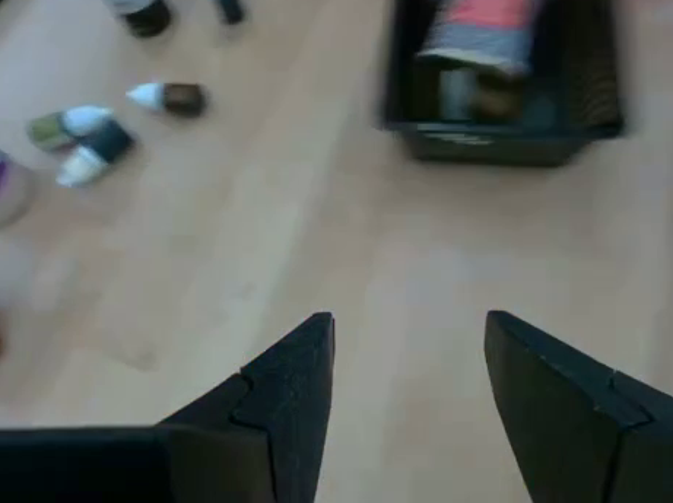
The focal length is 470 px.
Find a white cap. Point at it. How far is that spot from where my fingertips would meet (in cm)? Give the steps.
Where the fingertips would meet: pixel (406, 327), depth ≈ 11.0 cm
White cap: pixel (82, 118), depth ≈ 29.1 cm
Forward = object depth − fingertip depth = 29.1 − 11.0 = 18.1 cm
Right of the fingertips ≈ -18.4 cm
Down from the fingertips ≈ -9.8 cm
Distance = √(forward² + right² + down²) = √(18.1² + (-18.4)² + (-9.8)²) = 27.6 cm
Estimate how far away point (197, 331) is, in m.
0.246
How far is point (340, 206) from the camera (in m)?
0.263
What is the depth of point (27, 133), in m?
0.310
